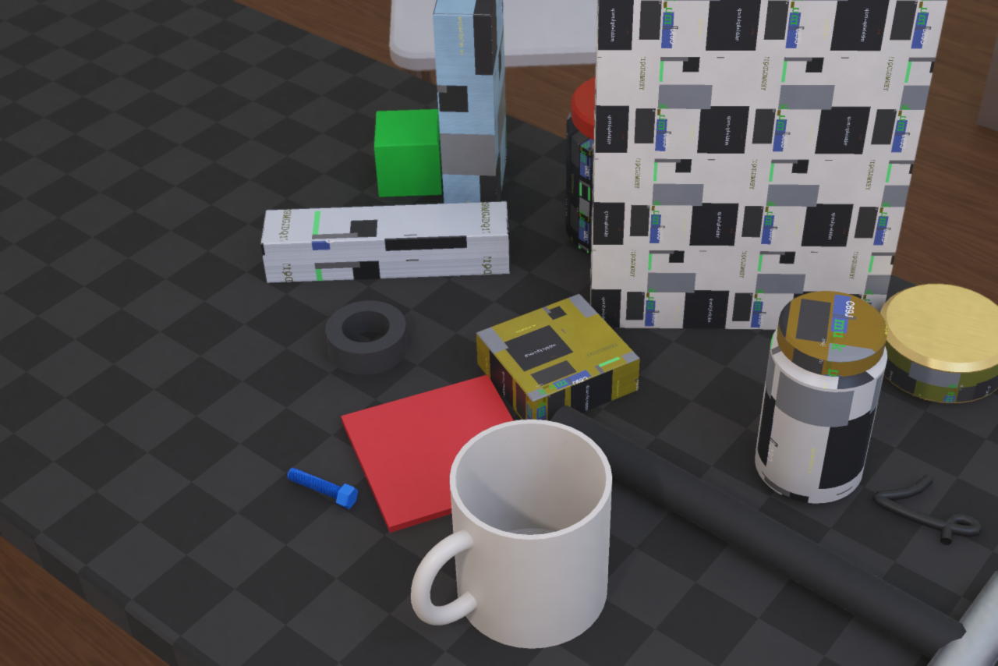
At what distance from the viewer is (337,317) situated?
37.33 inches

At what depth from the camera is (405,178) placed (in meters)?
1.070

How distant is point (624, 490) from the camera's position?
85.2 centimetres

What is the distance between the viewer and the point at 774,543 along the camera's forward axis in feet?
2.585

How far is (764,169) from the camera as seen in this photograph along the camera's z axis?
87.1 centimetres

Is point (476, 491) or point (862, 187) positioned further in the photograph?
point (862, 187)

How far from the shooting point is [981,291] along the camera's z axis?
7.519 ft

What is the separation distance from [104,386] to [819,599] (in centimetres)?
47.5

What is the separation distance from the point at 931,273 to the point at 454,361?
5.176ft

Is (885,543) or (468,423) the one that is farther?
(468,423)

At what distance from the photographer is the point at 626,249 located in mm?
917

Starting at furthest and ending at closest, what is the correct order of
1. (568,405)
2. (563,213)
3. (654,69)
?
(563,213) > (568,405) > (654,69)

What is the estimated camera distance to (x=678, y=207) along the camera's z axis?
89.3cm

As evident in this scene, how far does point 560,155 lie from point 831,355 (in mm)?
409

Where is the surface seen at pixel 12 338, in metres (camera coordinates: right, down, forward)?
(-0.333, 0.004, 0.969)

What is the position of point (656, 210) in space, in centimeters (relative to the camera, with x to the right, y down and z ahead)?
(10.0, -7.7, 89.5)

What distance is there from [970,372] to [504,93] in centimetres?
40.4
